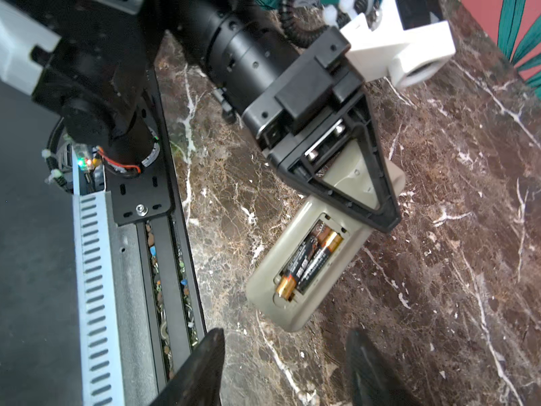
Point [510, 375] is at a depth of 26.0 cm.
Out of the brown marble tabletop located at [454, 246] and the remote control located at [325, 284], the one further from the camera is the brown marble tabletop.
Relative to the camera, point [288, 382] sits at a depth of 25.1 cm.
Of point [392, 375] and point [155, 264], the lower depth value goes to point [392, 375].
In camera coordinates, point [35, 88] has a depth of 19.6 cm.
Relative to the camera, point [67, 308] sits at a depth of 26.8 cm.
